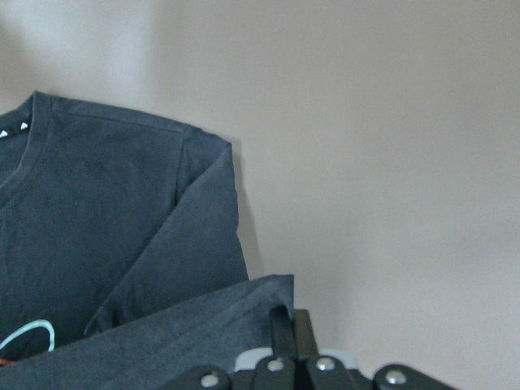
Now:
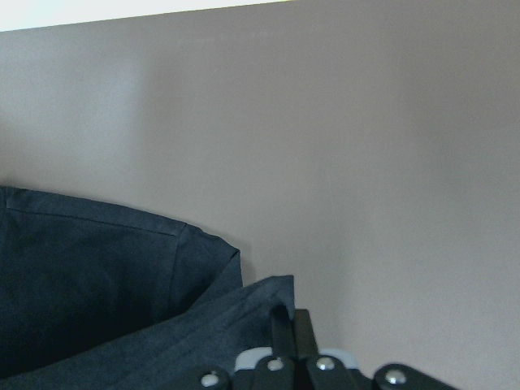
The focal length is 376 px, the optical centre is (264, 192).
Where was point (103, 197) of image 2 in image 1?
[126, 103]
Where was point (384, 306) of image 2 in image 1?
[347, 186]
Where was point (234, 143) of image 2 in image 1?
[230, 60]
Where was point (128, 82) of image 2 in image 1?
[145, 13]
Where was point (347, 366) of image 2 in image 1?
on the gripper
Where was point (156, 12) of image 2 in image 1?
out of view
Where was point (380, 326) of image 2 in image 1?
[343, 200]
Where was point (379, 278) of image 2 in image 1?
[344, 164]
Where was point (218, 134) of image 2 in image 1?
[218, 53]
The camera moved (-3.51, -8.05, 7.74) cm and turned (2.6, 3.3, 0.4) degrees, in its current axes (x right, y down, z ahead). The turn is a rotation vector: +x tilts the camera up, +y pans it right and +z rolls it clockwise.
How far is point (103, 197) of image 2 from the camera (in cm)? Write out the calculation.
Same point in image 1: (126, 103)
Lens distortion: small
With the camera's turn undone = (126, 103) rotated by (-2.6, -3.3, -0.4) degrees = (102, 120)
Shift in y = 120 − 197 = -77 px
Pixels from centre = 120 − 192 = -72 px
Depth = (focal length × move down − pixels from centre × move ahead) / shift = (376 × (-8.05) − (-72) × 7.74) / (-77) = (-3026.8 − (-557.28)) / (-77) = -2469.52 / (-77) = 32.1 cm
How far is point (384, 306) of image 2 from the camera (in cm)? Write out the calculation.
Same point in image 1: (347, 186)
Lens distortion: small
With the camera's turn undone = (347, 186) rotated by (-2.6, -3.3, -0.4) degrees = (325, 203)
Shift in y = 203 − 306 = -103 px
Pixels from centre = 203 − 192 = 11 px
Depth = (focal length × move down − pixels from centre × move ahead) / shift = (376 × (-8.05) − 11 × 7.74) / (-103) = (-3026.8 − 85.14) / (-103) = -3111.94 / (-103) = 30.2 cm
